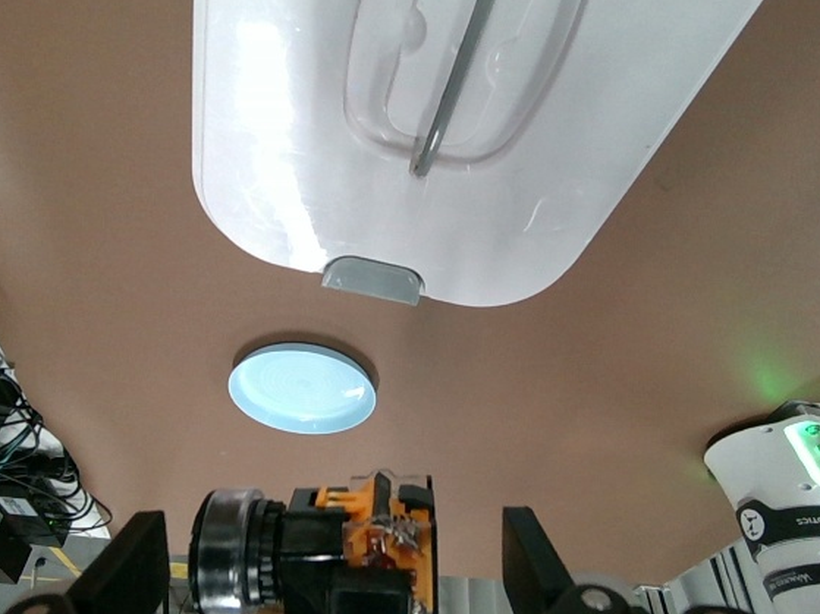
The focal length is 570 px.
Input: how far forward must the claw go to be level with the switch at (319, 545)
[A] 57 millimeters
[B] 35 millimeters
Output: [B]
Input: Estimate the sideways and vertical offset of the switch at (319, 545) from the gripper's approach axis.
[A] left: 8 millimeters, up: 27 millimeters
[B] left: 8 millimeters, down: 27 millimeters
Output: [B]
